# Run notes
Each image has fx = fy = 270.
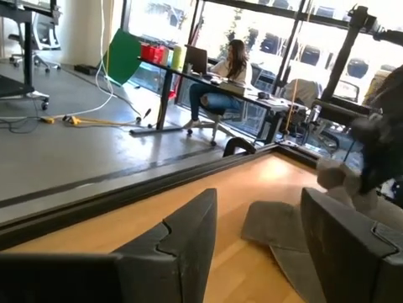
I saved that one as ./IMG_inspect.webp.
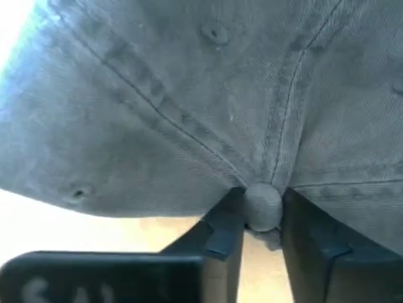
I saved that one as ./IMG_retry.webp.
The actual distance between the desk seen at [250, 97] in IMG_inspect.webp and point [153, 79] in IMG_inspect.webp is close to 2.9 meters.
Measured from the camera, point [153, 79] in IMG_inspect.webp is 4.8 meters away.
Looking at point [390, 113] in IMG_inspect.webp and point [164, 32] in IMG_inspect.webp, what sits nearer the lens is point [390, 113] in IMG_inspect.webp.
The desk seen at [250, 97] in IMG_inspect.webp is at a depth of 2.4 meters.
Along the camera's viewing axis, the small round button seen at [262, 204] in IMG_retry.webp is 0.1 meters out.
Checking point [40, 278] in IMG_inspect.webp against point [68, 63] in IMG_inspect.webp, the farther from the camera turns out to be point [68, 63] in IMG_inspect.webp.
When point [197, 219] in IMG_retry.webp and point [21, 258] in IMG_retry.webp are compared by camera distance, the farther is point [197, 219] in IMG_retry.webp.
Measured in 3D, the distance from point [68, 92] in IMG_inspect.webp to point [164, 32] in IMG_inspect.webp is 1.8 meters.
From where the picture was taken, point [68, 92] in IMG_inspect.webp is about 4.2 meters away.
